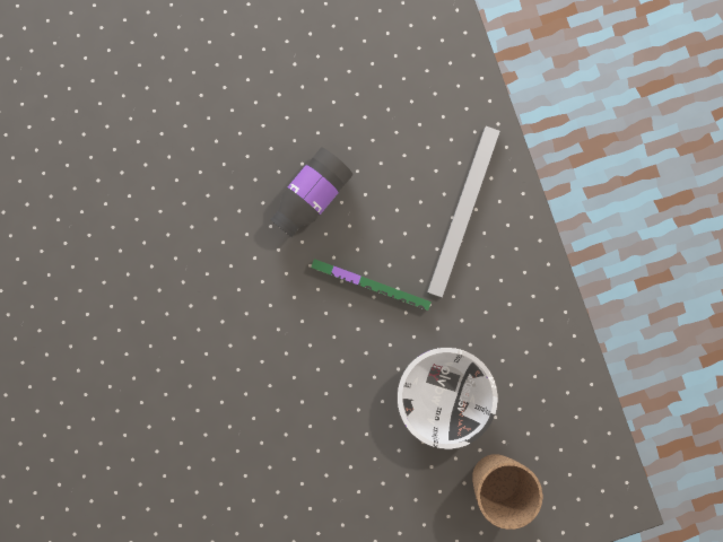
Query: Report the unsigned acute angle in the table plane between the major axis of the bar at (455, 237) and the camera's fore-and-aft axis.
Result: Around 24°
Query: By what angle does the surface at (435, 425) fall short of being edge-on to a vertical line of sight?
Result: Around 38°
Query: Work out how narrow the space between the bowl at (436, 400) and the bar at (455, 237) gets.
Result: Around 6 centimetres
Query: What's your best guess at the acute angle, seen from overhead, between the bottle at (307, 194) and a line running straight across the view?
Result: Around 51°
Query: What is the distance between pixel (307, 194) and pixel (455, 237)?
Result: Around 17 centimetres
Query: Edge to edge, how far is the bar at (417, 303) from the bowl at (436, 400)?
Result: Around 5 centimetres
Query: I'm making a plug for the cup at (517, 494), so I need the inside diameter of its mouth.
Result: Around 6 centimetres
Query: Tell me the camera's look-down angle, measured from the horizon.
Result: Around 86°
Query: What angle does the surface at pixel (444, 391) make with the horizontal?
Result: Around 0°
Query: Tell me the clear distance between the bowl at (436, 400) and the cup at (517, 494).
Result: Around 3 centimetres
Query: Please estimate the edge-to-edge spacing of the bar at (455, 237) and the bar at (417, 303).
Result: Around 1 centimetre
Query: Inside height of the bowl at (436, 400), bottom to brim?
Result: Around 4 centimetres
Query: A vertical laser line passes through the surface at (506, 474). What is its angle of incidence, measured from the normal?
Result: Around 0°
